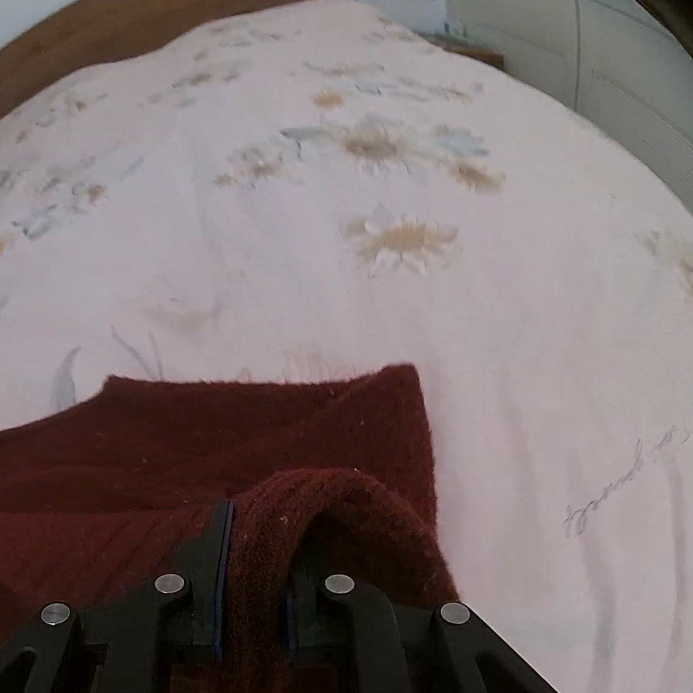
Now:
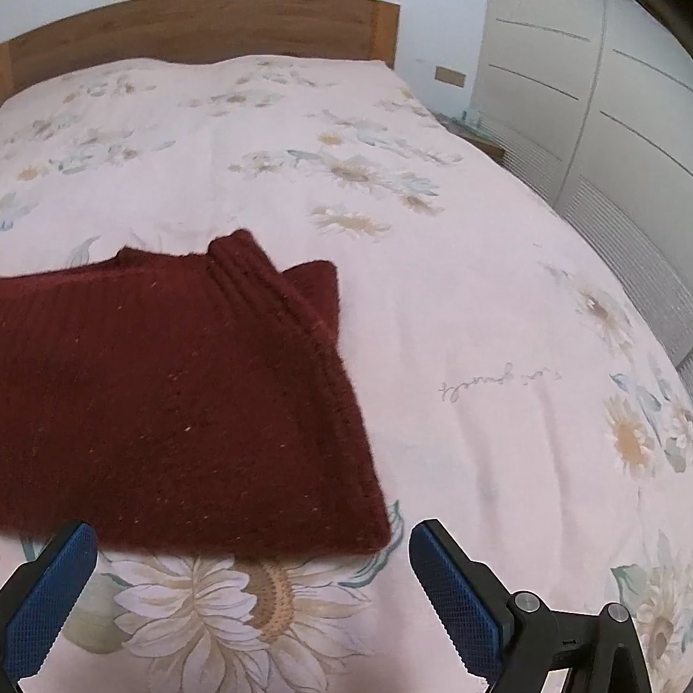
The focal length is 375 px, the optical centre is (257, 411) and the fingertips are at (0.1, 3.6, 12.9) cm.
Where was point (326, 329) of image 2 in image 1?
[426, 528]
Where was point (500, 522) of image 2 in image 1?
[612, 673]
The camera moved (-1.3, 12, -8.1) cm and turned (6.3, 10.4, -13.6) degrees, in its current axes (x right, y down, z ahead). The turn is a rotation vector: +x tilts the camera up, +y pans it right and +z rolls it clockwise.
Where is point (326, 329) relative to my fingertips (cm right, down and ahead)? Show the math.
Same point in image 1: (426, 528)
Lens distortion: large, but it has little effect on this depth
With the camera's turn undone = (426, 528) rotated by (-6.3, -10.4, 13.6) degrees = (320, 595)
Disparity in y = 595 - 329 = 266 px
Pixels from centre = 595 - 411 = 184 px
Depth = (focal length * move down - pixels from centre * move ahead) / disparity = (375 * 12 - 184 * (-8.1)) / 266 = (4500 - (-1490.4)) / 266 = 5990.4 / 266 = 22.5 cm
Right of the camera: about 4.3 cm
Down from the camera: about -5.0 cm
From the fingertips = (right, down, depth) - fingertips = (4.3, -5.0, 22.5) - (0.1, 3.6, 12.9) = (4.2, -8.6, 9.6) cm
Between the fingers? no
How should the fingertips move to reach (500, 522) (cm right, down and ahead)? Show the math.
Same point in image 1: (612, 673)
Lens distortion: too large to triangulate
Depth by eye: about 18.1 cm
Right of the camera: about 14.4 cm
Down from the camera: about 6.6 cm
From the fingertips = (right, down, depth) - fingertips = (14.4, 6.6, 18.1) - (0.1, 3.6, 12.9) = (14.3, 3.0, 5.2) cm
Between the fingers? no
